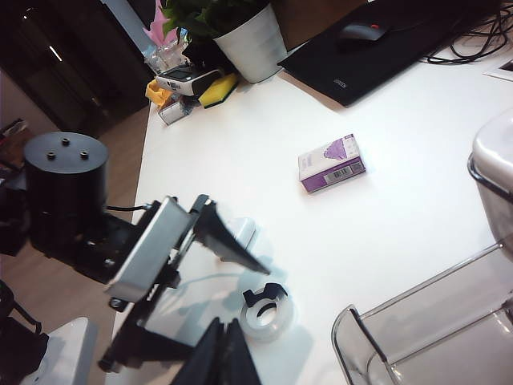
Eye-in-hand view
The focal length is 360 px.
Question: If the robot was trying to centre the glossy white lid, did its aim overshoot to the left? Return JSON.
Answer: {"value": "yes"}

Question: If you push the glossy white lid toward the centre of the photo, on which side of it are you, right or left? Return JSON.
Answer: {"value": "right"}

